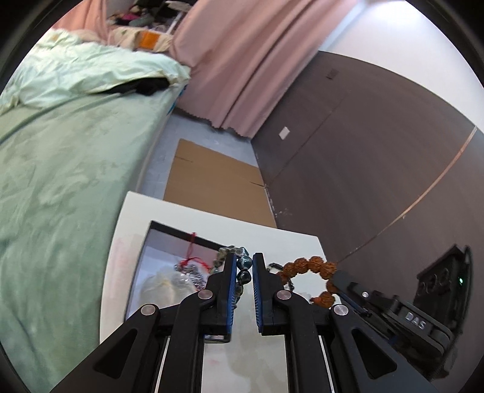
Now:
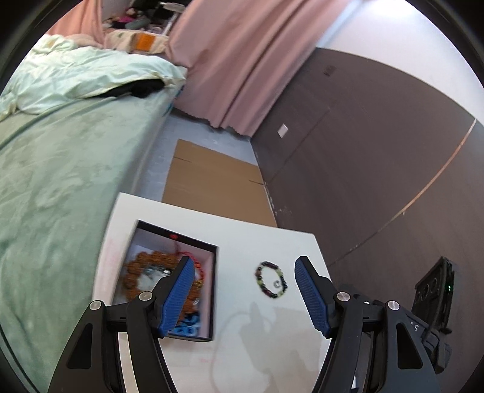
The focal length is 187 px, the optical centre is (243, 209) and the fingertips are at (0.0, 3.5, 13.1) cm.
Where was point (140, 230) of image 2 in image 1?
[153, 230]
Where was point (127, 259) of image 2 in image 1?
[140, 260]
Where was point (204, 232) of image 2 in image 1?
[214, 233]
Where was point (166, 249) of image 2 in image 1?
[178, 251]
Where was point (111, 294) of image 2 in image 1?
[121, 296]
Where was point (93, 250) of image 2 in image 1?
[101, 250]
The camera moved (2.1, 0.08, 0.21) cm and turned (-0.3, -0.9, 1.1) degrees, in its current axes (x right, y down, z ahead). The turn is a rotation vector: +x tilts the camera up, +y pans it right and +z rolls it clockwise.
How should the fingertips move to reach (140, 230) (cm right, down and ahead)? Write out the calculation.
In image 1: (153, 230)
Lens distortion: too large to triangulate
Estimated depth ~ 18.9 cm
Right of the camera ~ -11.8 cm
Down from the camera ~ 2.3 cm
Offset = (right, down, depth) - fingertips = (-11.8, 2.3, 18.9) - (0.0, 3.5, 13.1) = (-11.8, -1.2, 5.8) cm
Would closing now pinch that exact spot? no
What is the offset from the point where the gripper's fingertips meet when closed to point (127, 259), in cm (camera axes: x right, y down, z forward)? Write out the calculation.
In image 1: (140, 260)
Lens distortion: too large to triangulate
Estimated depth ~ 16.9 cm
Right of the camera ~ -12.6 cm
Down from the camera ~ 5.4 cm
Offset = (right, down, depth) - fingertips = (-12.6, 5.4, 16.9) - (0.0, 3.5, 13.1) = (-12.6, 1.9, 3.8) cm
Would closing now pinch that exact spot? no
